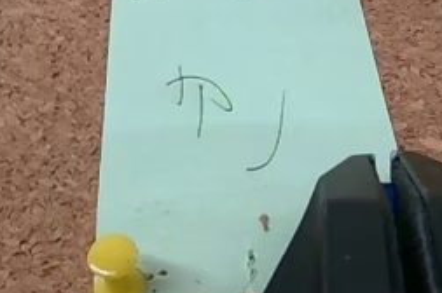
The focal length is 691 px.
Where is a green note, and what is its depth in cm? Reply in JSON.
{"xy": [245, 124], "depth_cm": 12.3}
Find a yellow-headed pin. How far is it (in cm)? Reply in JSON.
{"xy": [115, 262], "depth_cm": 9.4}
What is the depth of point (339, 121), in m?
0.124
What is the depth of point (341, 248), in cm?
7.4
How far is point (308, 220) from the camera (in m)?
0.085
